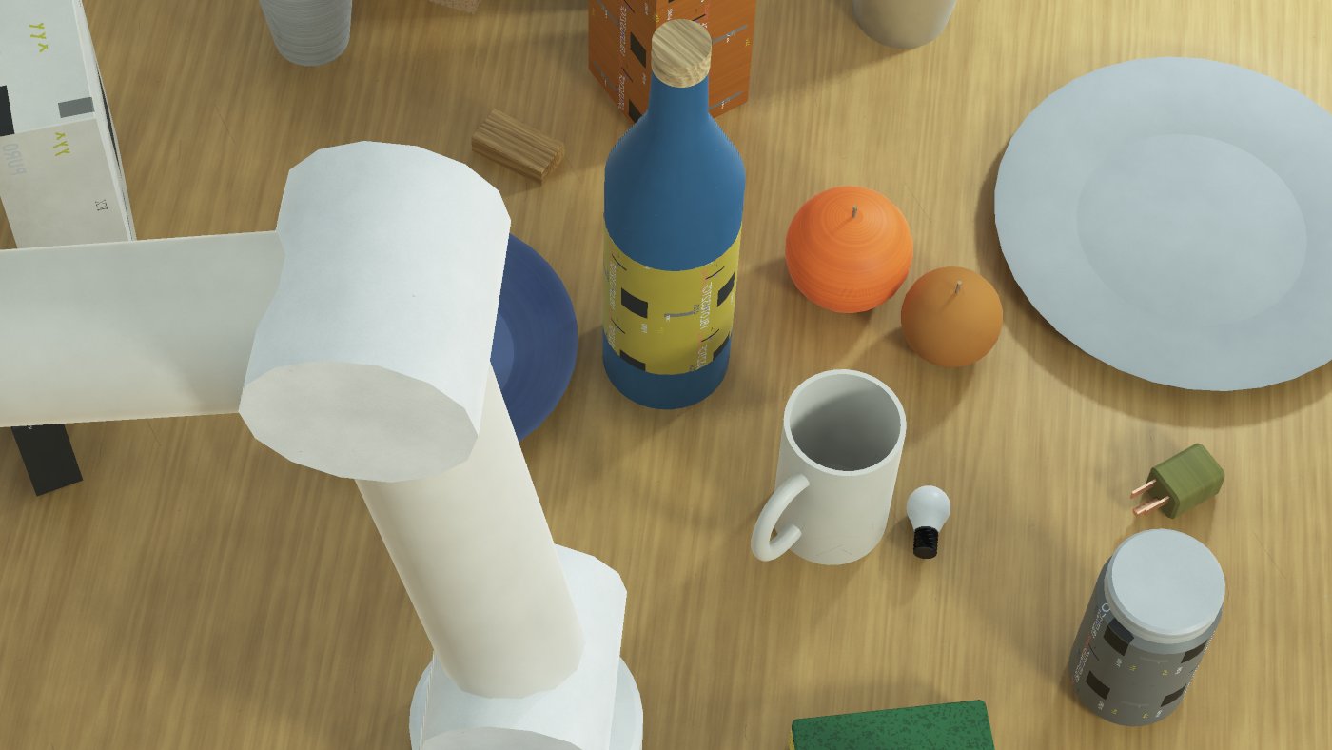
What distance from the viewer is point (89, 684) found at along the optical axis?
146.1 centimetres

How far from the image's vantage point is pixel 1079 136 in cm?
165.8

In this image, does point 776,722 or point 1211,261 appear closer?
point 776,722

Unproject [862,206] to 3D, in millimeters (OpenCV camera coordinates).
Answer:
(116, -99, 1554)

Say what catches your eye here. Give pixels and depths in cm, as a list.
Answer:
- bottle (672, 234): 140.1 cm
- jar (1146, 627): 136.4 cm

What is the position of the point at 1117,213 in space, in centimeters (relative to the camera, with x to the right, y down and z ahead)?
(27.9, -10.0, 163.6)

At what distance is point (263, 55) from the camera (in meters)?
1.686

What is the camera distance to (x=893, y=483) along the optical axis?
146.7 centimetres

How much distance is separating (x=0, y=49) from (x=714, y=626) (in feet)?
1.640

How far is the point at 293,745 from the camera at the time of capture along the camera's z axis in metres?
1.446

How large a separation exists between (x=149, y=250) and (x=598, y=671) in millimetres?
380

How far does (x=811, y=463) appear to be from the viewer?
4.669ft

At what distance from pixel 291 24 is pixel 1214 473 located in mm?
623

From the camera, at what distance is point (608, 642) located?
1.357 m

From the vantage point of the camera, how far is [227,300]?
3.451 ft

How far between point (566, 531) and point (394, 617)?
0.363ft

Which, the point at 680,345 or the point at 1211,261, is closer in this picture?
the point at 680,345

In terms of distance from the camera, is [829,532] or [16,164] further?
[829,532]
